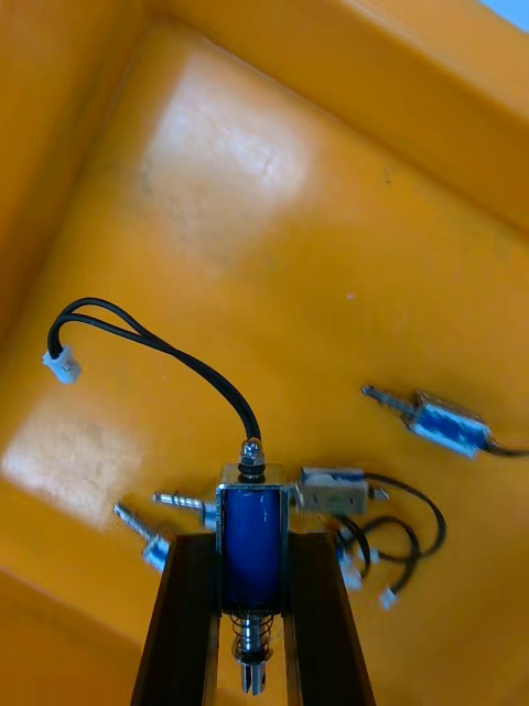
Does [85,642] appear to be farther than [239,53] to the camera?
Yes

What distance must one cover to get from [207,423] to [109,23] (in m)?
0.157

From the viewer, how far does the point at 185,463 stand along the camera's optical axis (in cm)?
20.2

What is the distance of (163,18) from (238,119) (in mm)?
46

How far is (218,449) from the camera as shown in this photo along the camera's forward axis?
0.654 ft

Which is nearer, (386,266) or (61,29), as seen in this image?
(61,29)

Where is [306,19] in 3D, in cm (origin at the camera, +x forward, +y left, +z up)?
(11.7, -1.4, 8.8)

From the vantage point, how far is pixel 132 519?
0.683ft

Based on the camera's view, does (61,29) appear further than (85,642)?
No

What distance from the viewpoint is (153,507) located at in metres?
0.208

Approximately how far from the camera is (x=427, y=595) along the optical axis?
20.8cm

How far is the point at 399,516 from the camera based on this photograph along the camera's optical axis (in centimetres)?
19.9

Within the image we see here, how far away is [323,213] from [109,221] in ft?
0.290

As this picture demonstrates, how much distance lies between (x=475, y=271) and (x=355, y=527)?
12.2cm

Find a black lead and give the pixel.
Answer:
(154, 344)

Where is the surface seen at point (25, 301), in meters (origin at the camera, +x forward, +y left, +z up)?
(0.189, 0.100, 0.018)

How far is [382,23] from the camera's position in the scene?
10.4 cm

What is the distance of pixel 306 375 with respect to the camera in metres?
0.189
